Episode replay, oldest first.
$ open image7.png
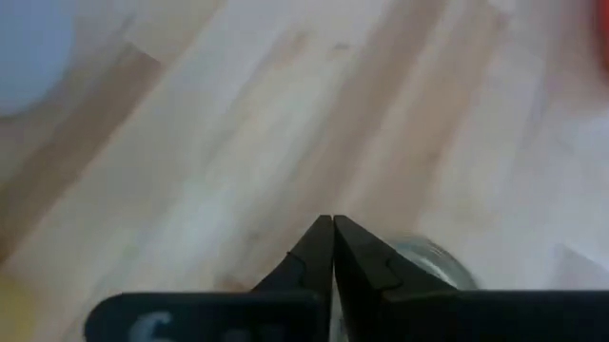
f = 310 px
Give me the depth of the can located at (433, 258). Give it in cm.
Its depth is about 17.7 centimeters.
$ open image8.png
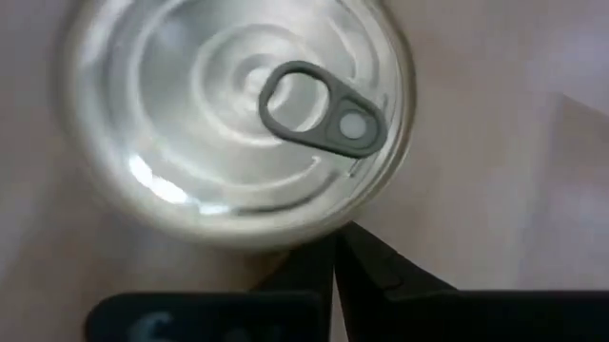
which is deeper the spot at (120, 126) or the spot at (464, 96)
The spot at (464, 96) is the farther one.
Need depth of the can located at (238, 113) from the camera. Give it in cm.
Its depth is about 11.4 centimeters.
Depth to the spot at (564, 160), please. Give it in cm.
About 13.7 centimeters from the camera.
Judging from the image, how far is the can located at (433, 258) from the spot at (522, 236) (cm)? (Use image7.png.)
Around 6.2 centimeters.
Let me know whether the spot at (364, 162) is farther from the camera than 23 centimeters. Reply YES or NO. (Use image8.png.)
NO.
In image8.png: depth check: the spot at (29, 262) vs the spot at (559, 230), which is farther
The farther one is the spot at (559, 230).
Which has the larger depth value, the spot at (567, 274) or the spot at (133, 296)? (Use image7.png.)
The spot at (567, 274) is more distant.
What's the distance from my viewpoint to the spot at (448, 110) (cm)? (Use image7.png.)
Its depth is about 20.4 centimeters.
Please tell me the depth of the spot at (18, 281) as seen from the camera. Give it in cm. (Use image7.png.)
The spot at (18, 281) sits about 14.7 centimeters away.
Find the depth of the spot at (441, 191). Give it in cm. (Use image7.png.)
Its depth is about 18.9 centimeters.
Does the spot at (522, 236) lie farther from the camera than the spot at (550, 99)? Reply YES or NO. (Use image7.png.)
NO.
